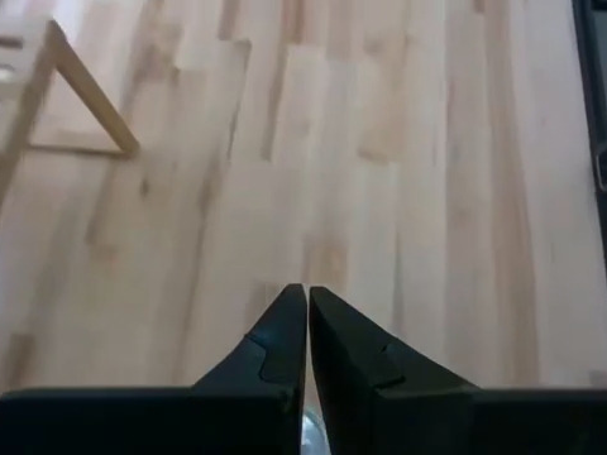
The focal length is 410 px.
The scene depth at pixel 232,27 is 0.485 m.
The 3D distance between pixel 596,220 and pixel 232,27 comes to 0.437 m.
As the crow flies, pixel 344,331 to pixel 119,149 is 0.414 m.
The real-world distance between pixel 245,321 and pixel 457,209 is approximately 0.229 m.
Seen from the camera, pixel 278,94 lies at a depth of 0.454 m.
Between pixel 245,321 and pixel 344,331, the one that lies farther from the camera is pixel 245,321.
The distance between the lens and pixel 596,220 is 0.408 m.
The camera is separated from pixel 457,209 by 0.410 m.
